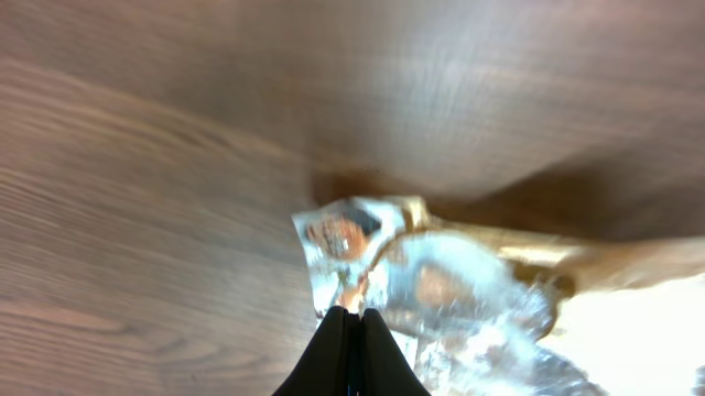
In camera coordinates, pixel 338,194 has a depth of 8.6 inches.
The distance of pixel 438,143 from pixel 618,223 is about 5.0 inches.
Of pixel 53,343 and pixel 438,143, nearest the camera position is pixel 438,143.
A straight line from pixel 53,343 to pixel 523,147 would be 13.9 inches long.
